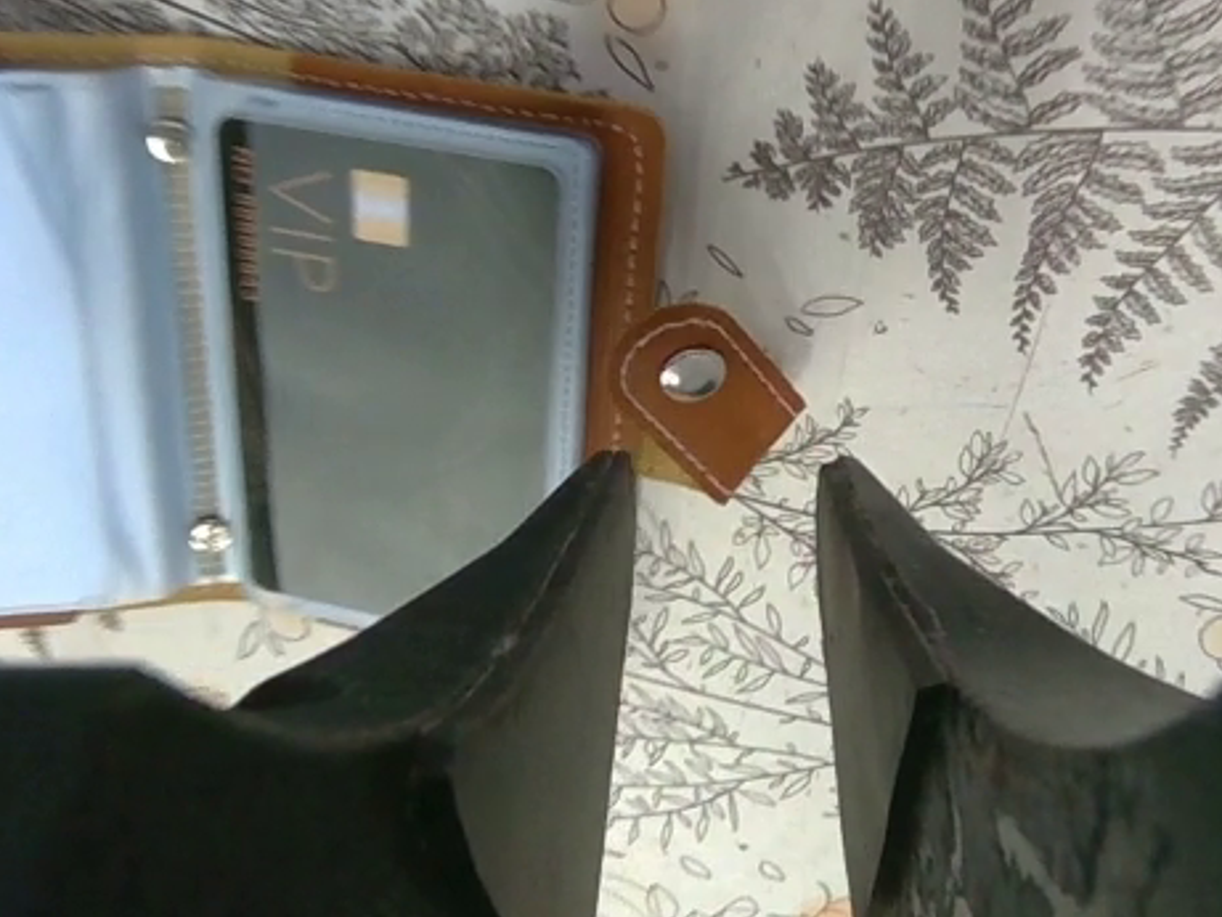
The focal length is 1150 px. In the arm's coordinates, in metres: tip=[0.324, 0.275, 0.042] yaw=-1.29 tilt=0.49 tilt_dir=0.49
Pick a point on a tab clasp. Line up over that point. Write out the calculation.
Tab clasp: at (695, 388)
Spot straight below the gripper: (749, 377)
Offset right in the picture ≈ -0.008 m
Offset up in the picture ≈ -0.002 m
Picture right, in the arm's axes = (cos(yaw), sin(yaw)) = (cos(-1.29), sin(-1.29)) = (0.277, -0.961)
Picture up, in the arm's axes = (-sin(yaw), cos(yaw)) = (0.961, 0.277)
Move = offset right · picture right + offset up · picture up = -0.008 · (0.277, -0.961) + (-0.002) · (0.961, 0.277) = (-0.004, 0.007) m
Goal = tip + move = (0.324, 0.275) + (-0.004, 0.007) = (0.320, 0.282) m
Distance to move = √((-0.004)² + 0.007²) = 0.008 m
Lined up before moving (within 0.02 m)? 0.008 < 0.02, so yes
